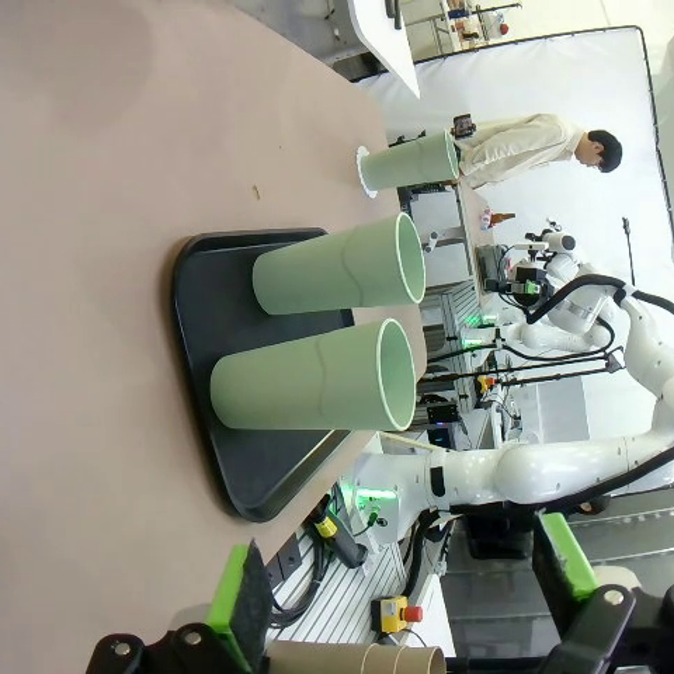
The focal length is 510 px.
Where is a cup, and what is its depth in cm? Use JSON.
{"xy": [347, 379], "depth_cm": 35.1}
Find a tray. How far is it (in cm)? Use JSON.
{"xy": [260, 466], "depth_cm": 45.9}
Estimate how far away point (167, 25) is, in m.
0.361
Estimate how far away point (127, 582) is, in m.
0.280
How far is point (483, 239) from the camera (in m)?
2.504
